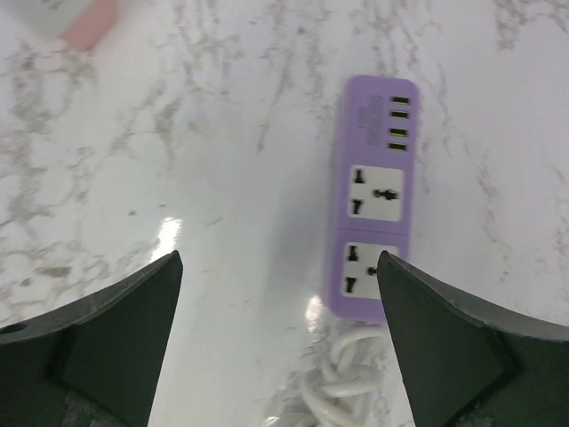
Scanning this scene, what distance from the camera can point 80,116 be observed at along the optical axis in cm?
25.5

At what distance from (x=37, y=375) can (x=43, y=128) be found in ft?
0.820

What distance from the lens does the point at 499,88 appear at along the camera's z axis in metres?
0.260

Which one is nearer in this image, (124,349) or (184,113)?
(124,349)

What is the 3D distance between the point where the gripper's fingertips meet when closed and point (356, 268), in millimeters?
83

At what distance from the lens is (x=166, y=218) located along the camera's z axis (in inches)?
9.99

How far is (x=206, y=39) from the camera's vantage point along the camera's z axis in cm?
25.8

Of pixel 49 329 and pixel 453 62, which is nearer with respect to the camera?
pixel 49 329

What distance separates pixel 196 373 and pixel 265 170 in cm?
15.6

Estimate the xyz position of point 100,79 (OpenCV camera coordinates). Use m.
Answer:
(-0.136, -0.100, 0.256)

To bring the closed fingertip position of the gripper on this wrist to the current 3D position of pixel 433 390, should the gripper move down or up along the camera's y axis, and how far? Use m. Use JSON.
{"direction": "down", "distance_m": 0.028}

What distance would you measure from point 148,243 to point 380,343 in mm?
185

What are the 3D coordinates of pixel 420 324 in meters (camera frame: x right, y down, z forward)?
(0.041, 0.033, 0.104)

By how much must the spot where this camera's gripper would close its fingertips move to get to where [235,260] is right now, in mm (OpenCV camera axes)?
(-33, 13, 105)

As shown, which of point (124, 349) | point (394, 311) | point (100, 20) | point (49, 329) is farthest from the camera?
point (100, 20)

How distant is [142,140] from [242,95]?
8.1 cm

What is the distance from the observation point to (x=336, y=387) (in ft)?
0.690

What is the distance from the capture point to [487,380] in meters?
0.070

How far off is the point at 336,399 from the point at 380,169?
5.76 inches

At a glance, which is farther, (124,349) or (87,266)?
(87,266)

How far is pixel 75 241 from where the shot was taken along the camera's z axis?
0.828ft

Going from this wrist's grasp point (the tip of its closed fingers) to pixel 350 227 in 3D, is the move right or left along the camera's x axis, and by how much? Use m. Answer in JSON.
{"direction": "right", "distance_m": 0.044}

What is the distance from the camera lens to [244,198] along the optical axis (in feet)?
0.837

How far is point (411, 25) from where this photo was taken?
0.260 meters

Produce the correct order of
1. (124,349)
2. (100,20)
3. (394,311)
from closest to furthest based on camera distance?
1. (124,349)
2. (394,311)
3. (100,20)

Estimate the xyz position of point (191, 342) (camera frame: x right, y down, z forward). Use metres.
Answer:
(-0.066, 0.093, 0.252)
